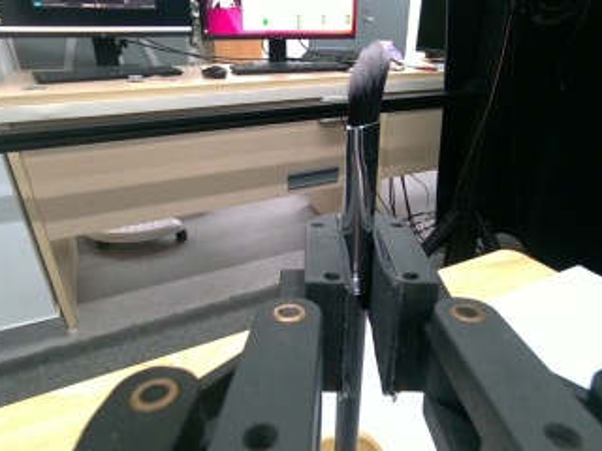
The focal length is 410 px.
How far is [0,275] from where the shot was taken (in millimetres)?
1184

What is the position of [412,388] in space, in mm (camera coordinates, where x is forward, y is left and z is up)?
(83, -23, -33)

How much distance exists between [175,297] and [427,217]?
1204mm

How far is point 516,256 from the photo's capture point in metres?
0.58

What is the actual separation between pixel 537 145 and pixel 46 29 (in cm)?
166.6

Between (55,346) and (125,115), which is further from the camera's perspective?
(55,346)

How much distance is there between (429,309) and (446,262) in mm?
1571

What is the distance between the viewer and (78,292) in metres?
1.54

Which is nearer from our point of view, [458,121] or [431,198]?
[458,121]

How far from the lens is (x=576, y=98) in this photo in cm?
120.7

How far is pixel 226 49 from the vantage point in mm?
1747

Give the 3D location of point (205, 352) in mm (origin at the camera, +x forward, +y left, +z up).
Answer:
(421, 97, -130)

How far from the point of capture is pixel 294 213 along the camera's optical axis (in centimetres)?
213.7

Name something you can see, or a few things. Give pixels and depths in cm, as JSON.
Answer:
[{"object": "desk", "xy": [196, 160], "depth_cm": 131.9}, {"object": "brush", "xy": [362, 141], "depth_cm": 9.0}]

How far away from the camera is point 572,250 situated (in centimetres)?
132.3

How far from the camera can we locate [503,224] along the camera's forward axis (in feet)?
5.09

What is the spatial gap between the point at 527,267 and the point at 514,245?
3.700ft

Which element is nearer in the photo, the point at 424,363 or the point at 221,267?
the point at 424,363
